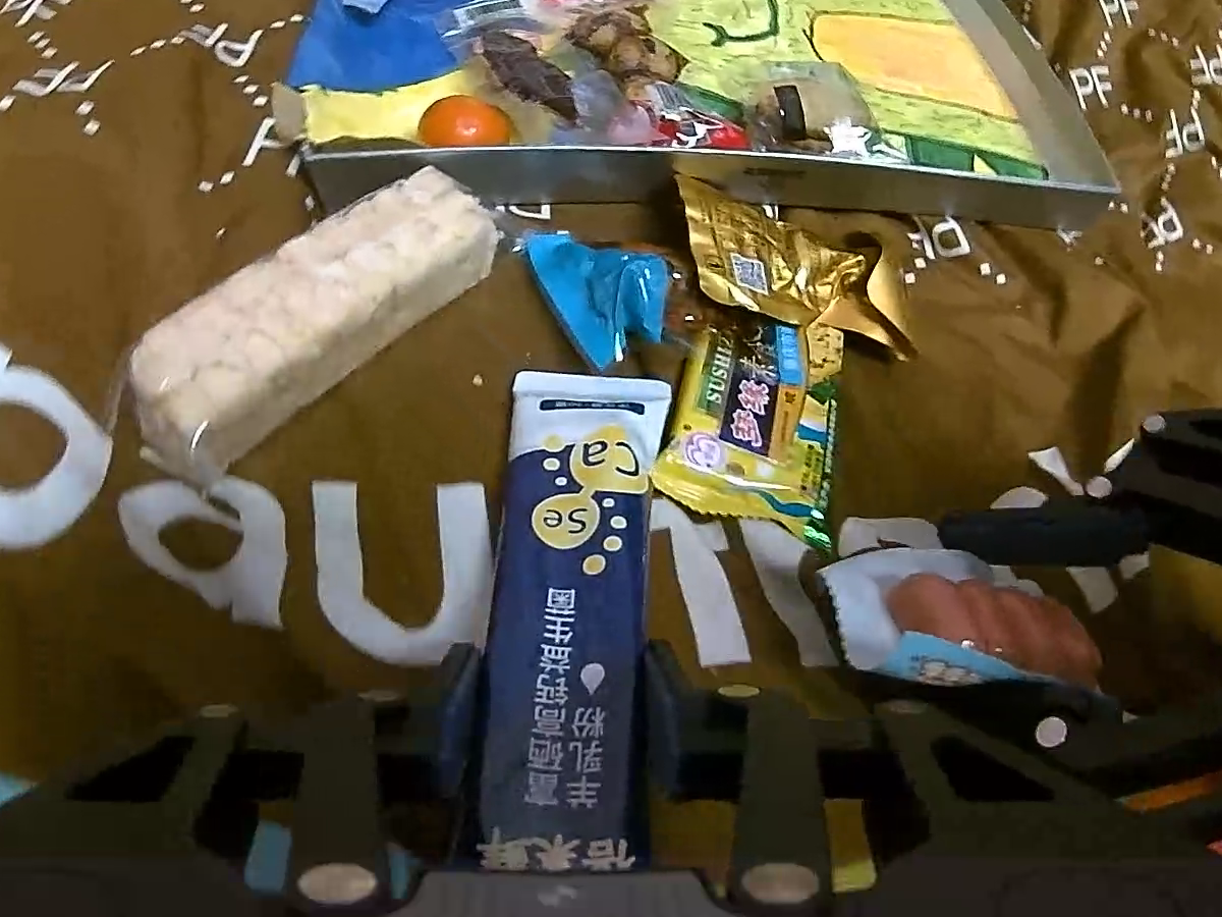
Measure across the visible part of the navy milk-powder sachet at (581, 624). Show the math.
Physical span: about 3.2 cm
Opposite edges: (490, 621), (645, 627)
Span in the image = sqrt((645 - 490)^2 + (627 - 621)^2) = 155 px
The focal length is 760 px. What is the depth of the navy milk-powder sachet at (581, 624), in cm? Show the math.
Depth = focal length * physical span / span in the image = 760 * 3.2 / 155 = 15.7 cm
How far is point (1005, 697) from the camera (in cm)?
14.0
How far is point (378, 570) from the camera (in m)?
0.17
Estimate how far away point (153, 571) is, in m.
0.15
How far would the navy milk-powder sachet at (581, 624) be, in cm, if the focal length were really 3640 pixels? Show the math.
Depth = focal length * physical span / span in the image = 3640 * 3.2 / 155 = 75.1 cm
